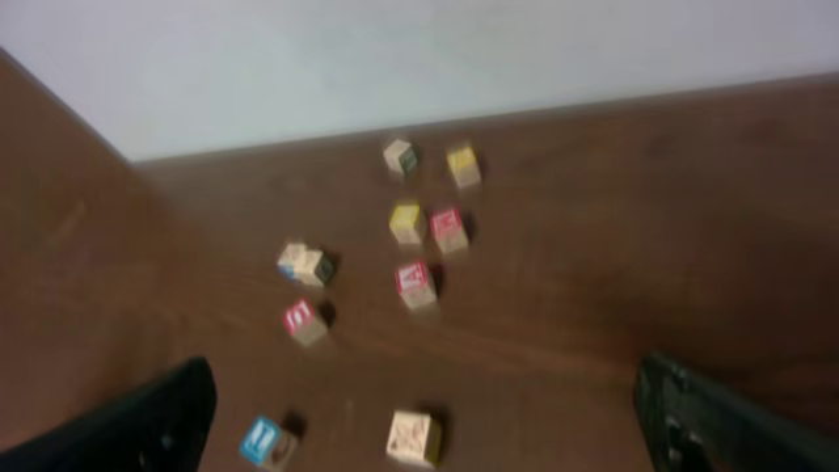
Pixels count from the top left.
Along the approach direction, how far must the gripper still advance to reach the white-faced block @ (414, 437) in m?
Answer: approx. 0.149 m
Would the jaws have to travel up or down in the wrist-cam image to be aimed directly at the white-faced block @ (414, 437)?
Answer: down
